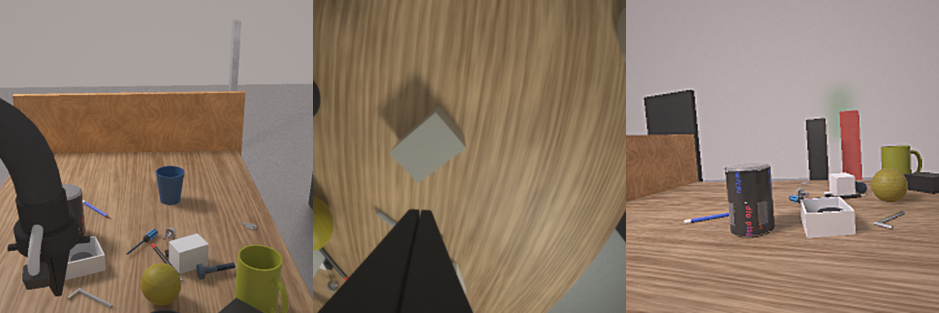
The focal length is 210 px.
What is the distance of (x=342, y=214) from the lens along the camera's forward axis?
8.67 inches

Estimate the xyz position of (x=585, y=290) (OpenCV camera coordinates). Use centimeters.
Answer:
(126.3, 136.4, 160.0)

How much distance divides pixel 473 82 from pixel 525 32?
0.222 ft

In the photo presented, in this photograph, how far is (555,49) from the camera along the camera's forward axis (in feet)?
0.528

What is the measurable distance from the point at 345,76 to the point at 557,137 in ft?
0.700

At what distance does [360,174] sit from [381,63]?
4.68 inches

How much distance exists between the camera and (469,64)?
0.164 meters

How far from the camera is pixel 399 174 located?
201 mm

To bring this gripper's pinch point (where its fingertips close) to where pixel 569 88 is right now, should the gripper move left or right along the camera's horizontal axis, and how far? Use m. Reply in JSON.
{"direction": "right", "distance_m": 0.118}

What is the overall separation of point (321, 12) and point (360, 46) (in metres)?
0.065

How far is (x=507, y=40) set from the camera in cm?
15.7

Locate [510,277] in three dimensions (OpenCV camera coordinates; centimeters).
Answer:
(6.8, 18.6, 27.8)

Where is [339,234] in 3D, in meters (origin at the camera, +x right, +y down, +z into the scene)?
(-0.181, 0.113, 0.235)

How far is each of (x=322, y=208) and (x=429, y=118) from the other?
0.165 m

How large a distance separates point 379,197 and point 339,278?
24.0 cm

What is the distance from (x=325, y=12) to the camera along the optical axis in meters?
0.130

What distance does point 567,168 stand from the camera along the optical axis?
208mm

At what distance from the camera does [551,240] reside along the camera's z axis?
25.0cm

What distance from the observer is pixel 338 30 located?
140 mm

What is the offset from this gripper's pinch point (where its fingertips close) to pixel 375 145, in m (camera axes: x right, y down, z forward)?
(-0.071, -0.036, 0.102)
